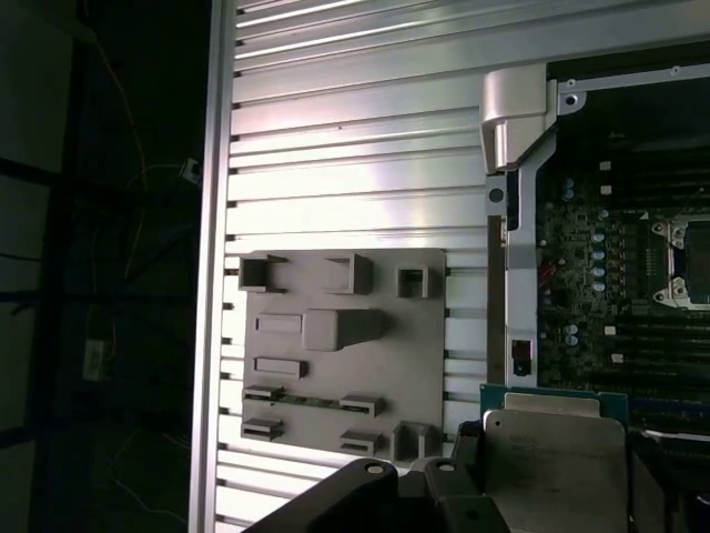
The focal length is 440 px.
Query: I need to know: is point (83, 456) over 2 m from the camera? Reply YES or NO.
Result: NO.
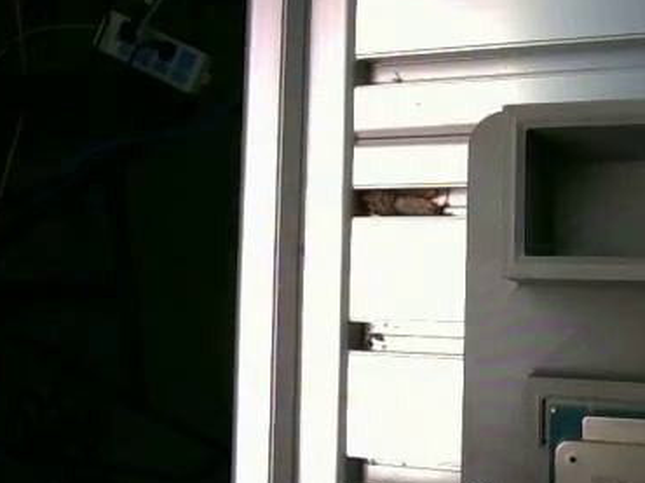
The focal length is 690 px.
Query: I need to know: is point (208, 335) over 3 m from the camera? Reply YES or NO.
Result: NO.
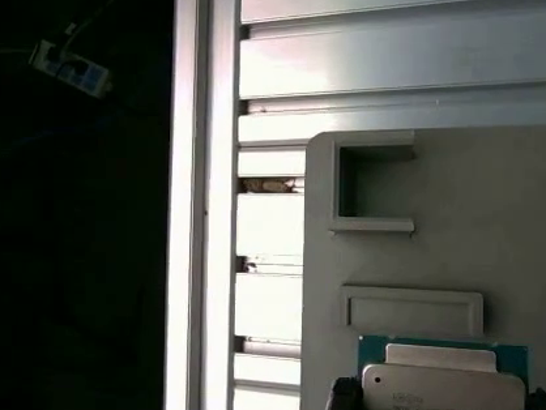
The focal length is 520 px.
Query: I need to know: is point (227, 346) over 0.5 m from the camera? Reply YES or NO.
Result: NO.
